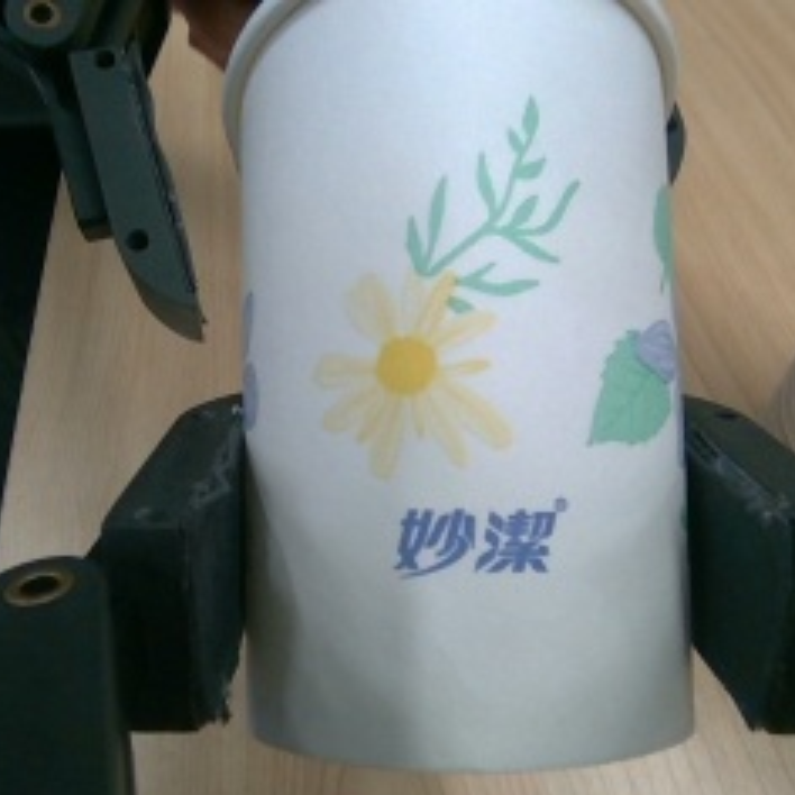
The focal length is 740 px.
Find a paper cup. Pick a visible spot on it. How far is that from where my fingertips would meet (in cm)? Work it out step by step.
Where the fingertips would meet: pixel (447, 446), depth ≈ 11.2 cm
Paper cup: pixel (466, 628), depth ≈ 7.1 cm
Forward = object depth − fingertip depth = 7.1 − 11.2 = -4.1 cm
Right of the fingertips ≈ -0.1 cm
Down from the fingertips ≈ 1.5 cm
Straight-line distance = √(forward² + right² + down²) = √((-4.1)² + (-0.1)² + 1.5²) = 4.4 cm
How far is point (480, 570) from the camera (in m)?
0.072
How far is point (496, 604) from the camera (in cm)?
7.1
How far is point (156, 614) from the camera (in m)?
0.068
